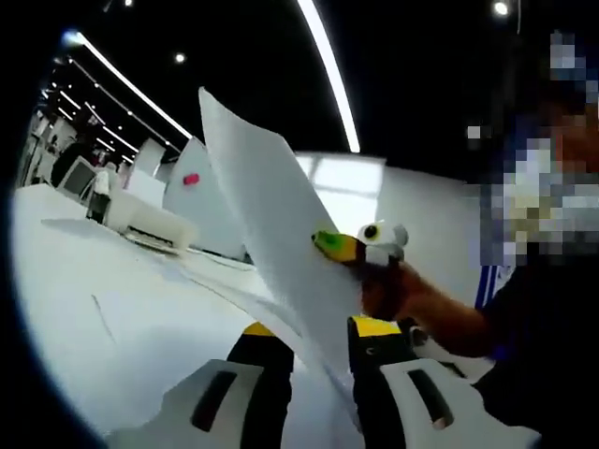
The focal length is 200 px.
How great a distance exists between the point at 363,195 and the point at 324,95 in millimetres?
1534

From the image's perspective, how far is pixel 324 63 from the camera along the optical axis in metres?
1.35

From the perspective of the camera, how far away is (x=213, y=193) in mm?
1191

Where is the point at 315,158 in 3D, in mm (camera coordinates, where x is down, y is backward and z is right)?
(-1123, -3195, -9)

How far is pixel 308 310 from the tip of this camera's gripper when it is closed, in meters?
0.04

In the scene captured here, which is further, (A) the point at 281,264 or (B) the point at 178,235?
(B) the point at 178,235

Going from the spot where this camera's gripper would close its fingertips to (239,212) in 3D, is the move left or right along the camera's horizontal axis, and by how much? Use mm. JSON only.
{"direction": "left", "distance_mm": 53}

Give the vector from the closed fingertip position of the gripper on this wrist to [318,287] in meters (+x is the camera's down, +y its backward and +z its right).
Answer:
(0.008, -0.055, 0.005)

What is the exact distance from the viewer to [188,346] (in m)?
0.16

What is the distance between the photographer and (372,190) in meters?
2.72

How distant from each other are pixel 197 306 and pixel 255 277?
659mm

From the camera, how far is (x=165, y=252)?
0.57 metres

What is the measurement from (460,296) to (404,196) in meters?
1.55

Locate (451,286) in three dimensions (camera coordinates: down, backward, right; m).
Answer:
(0.764, -1.958, 1.684)

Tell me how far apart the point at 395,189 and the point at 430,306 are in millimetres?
2620

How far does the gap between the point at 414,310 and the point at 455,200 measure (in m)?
2.77

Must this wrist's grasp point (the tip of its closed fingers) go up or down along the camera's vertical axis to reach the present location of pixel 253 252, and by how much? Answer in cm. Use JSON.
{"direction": "up", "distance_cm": 3.1}

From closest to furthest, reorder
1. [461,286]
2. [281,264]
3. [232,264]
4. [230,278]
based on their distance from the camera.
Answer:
1. [281,264]
2. [230,278]
3. [232,264]
4. [461,286]

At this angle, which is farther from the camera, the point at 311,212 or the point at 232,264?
the point at 232,264

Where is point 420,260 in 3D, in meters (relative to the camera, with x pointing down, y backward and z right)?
(0.440, -2.211, 1.307)

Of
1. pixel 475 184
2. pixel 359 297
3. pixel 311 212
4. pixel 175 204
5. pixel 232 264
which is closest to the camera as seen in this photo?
pixel 311 212

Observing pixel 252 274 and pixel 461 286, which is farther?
pixel 461 286

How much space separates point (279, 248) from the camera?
15.8cm

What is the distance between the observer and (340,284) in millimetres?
204

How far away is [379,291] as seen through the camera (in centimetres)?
24.6

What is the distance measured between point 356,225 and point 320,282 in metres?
2.50

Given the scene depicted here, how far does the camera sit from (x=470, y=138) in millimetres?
1998
